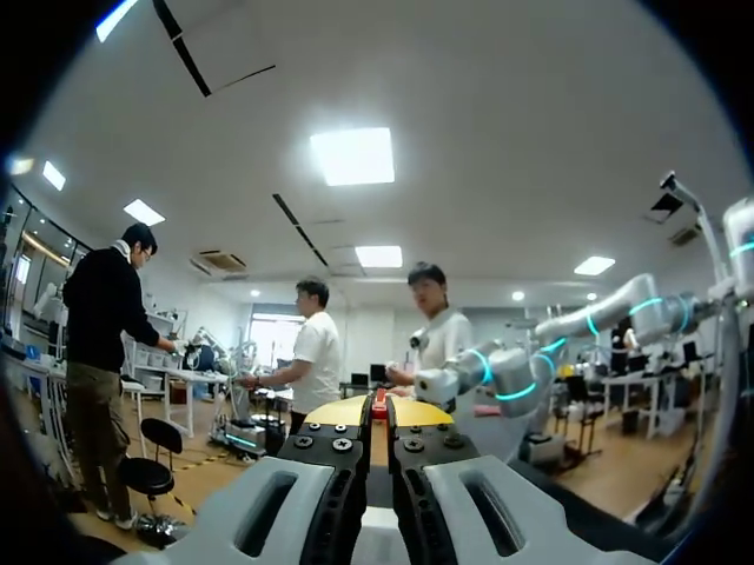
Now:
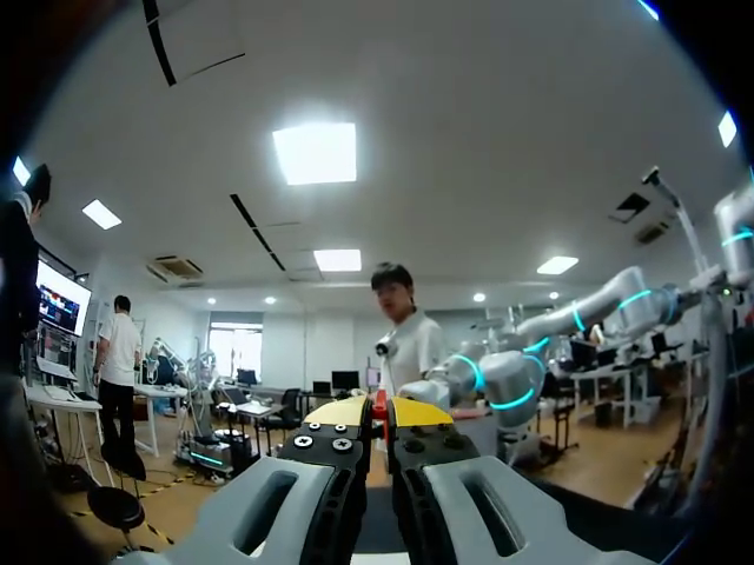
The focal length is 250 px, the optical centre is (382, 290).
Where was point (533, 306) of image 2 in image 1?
[571, 307]
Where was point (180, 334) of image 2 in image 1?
[223, 324]
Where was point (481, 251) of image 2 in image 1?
[518, 249]
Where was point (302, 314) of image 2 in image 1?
[343, 308]
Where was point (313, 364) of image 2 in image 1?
[353, 356]
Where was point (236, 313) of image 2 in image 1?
[278, 305]
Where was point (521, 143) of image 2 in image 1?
[551, 142]
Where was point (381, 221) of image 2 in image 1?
[419, 220]
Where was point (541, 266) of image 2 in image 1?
[577, 267]
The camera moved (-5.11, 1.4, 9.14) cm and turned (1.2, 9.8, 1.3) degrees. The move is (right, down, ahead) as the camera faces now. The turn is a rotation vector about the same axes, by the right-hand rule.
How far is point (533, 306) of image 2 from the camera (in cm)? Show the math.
Same point in image 1: (571, 307)
Lens distortion: too large to triangulate
Estimated depth: about 543.0 cm
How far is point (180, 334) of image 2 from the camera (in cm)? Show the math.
Same point in image 1: (223, 324)
Lens distortion: too large to triangulate
Estimated depth: about 409.0 cm
